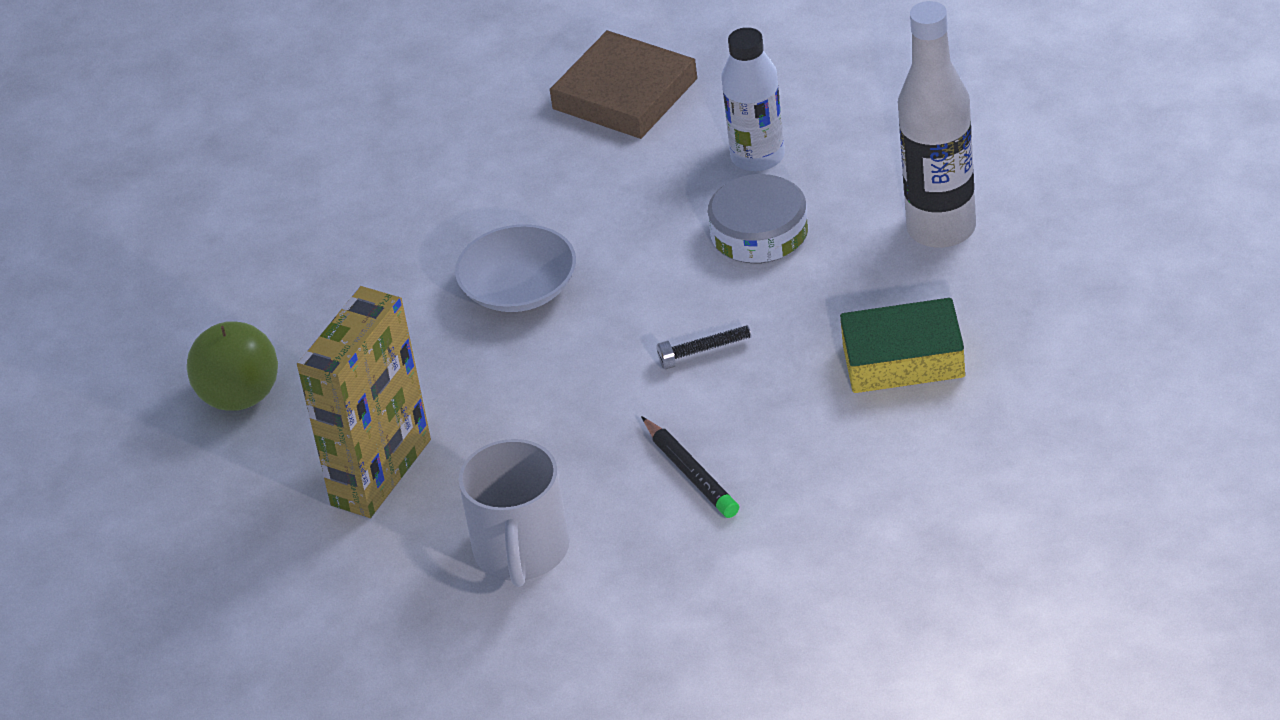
**Question:** what depth is the bowl at <516, 267> at
**Answer:** roughly 9.9 feet

**Question:** How far off is the bottle at <935, 137> from whoever took this picture?
**Answer:** roughly 9.5 feet

**Question:** What's the z-distance of the marker at <692, 469> from the camera?
**Answer:** roughly 9.2 feet

